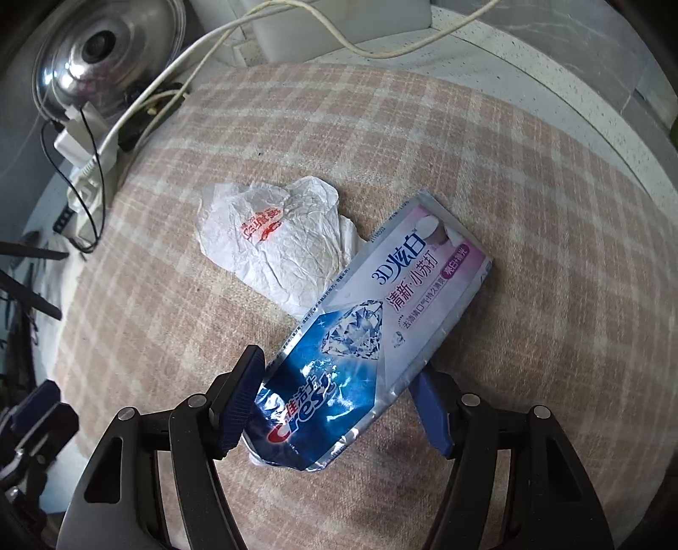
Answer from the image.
The z-distance from the camera to the checked cloth at (487,161) is 143 millimeters.
The z-distance from the camera to the crumpled white wrapper at (276,241) is 130 millimeters.
The z-distance from the camera to the toothpaste tube at (373,339) is 103 millimeters.
The z-distance from the camera to the spot at pixel (346,298) is 114 millimeters.
The z-distance from the camera to the spot at pixel (496,108) is 152 millimeters.
